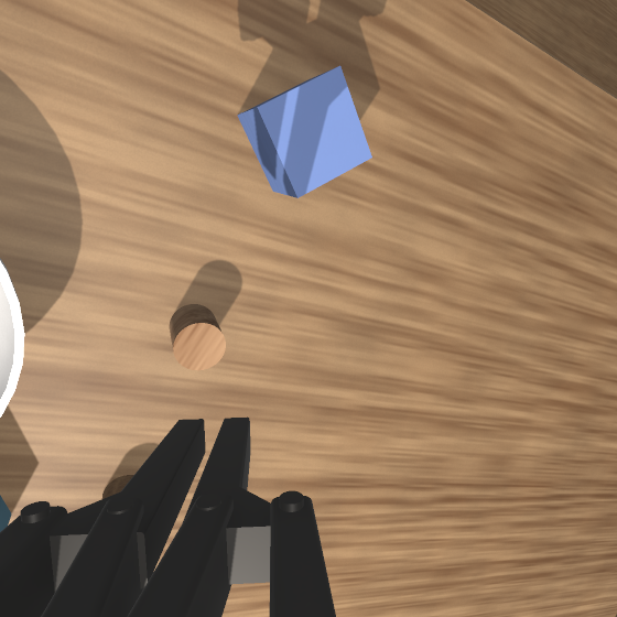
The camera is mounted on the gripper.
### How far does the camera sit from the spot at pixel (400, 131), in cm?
About 23.1cm.

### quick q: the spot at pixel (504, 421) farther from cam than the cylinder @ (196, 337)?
yes

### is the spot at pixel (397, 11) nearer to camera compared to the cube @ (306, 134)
no

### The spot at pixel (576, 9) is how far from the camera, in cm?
It's roughly 107.7cm from the lens.

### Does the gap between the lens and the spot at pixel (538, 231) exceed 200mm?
yes

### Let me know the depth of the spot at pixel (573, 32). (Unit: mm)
Roughly 1094mm.

